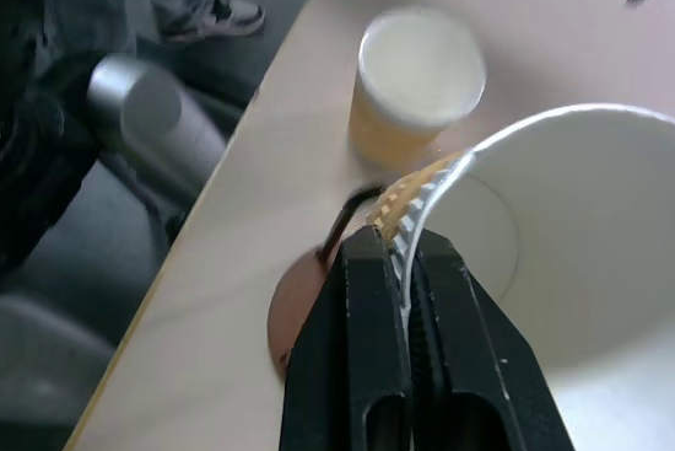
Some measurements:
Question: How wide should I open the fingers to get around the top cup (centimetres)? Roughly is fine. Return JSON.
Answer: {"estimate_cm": 7}

